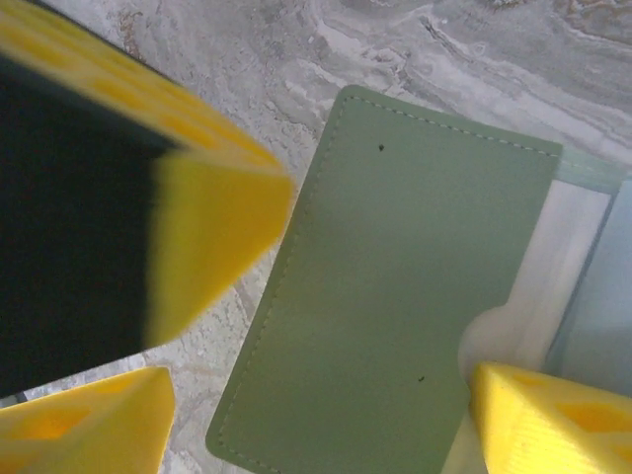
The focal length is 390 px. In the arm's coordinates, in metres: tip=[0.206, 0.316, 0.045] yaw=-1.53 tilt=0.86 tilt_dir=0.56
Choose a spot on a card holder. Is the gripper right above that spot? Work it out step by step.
Card holder: pixel (395, 276)
Going straight down, the gripper lands at: (340, 380)
Offset right in the picture ≈ 0.016 m
Offset up in the picture ≈ 0.026 m
Picture right, in the arm's axes = (cos(yaw), sin(yaw)) = (cos(-1.53), sin(-1.53)) = (0.041, -0.999)
Picture up, in the arm's axes = (-sin(yaw), cos(yaw)) = (0.999, 0.041)
Move = offset right × picture right + offset up × picture up = 0.016 × (0.041, -0.999) + 0.026 × (0.999, 0.041) = (0.027, -0.015) m
New position = tip + move = (0.206, 0.316) + (0.027, -0.015) = (0.233, 0.301) m
Length of the move = √(0.027² + (-0.015)²) = 0.031 m
Lined up (within 0.02 m)? 0.031 ≥ 0.02, so no
